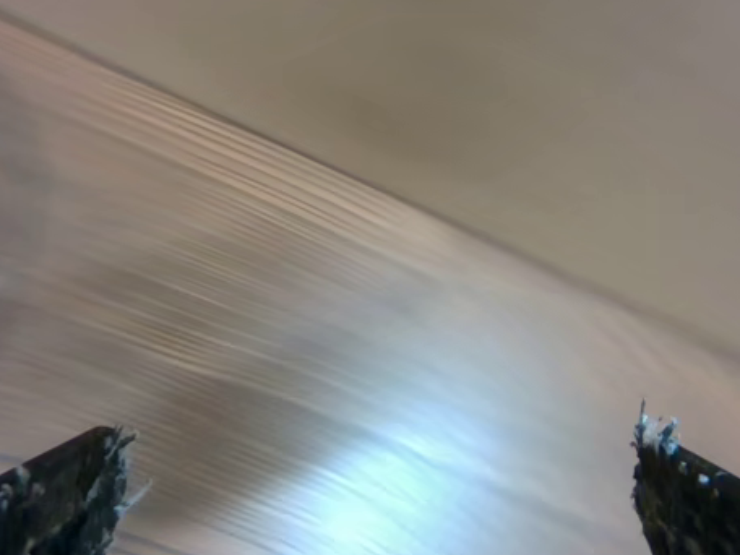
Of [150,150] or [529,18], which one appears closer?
[150,150]

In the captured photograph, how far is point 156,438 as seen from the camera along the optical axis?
1.093 ft

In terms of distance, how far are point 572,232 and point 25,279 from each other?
1.309 feet

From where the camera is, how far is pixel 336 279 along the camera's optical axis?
0.382 meters

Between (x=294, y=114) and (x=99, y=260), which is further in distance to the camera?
(x=294, y=114)

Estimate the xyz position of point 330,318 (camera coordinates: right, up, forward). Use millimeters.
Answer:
(-28, -29, 373)

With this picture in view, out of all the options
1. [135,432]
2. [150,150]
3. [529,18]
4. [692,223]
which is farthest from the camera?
[529,18]

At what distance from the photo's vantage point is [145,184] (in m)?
0.378

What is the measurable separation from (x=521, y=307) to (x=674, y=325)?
132 millimetres

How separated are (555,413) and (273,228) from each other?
0.808 ft

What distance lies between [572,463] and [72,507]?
362 mm

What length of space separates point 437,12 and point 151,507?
17.58 inches

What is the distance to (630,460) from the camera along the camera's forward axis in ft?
1.251

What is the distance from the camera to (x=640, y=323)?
414mm

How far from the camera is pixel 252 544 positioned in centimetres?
32.5

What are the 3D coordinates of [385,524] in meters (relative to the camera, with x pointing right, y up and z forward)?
(0.010, -0.160, 0.341)

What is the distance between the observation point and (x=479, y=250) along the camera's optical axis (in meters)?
0.408

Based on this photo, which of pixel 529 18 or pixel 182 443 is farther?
pixel 529 18

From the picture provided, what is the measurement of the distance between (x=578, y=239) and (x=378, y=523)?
266 millimetres

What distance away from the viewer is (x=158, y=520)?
320mm

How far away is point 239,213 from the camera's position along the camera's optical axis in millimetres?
383

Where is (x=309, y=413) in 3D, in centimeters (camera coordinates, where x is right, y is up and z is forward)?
(-4.0, -9.0, 35.3)

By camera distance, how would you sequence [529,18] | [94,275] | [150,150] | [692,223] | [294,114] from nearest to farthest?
[94,275], [150,150], [294,114], [692,223], [529,18]
